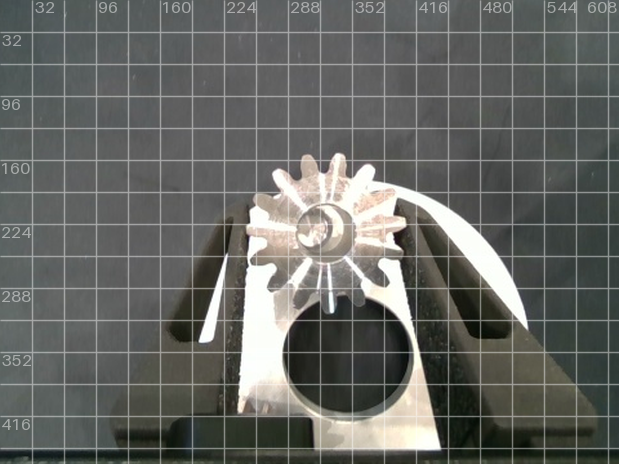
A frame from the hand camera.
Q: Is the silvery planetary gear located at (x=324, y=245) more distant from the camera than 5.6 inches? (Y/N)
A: N
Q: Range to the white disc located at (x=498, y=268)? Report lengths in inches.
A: 6.1
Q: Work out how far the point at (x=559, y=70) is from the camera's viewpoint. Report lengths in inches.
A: 6.6
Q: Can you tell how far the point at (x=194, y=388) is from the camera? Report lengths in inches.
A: 2.6
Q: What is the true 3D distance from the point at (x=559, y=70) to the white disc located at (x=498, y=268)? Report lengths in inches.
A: 3.2
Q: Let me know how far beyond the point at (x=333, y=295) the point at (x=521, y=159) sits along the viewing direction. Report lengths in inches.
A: 2.3
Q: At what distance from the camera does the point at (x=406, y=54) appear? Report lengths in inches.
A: 6.6
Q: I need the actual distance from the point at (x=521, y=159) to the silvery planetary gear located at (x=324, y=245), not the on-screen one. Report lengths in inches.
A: 4.1
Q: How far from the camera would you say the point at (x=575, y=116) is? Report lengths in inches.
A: 6.6
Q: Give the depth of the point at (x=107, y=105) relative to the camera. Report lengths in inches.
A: 6.6
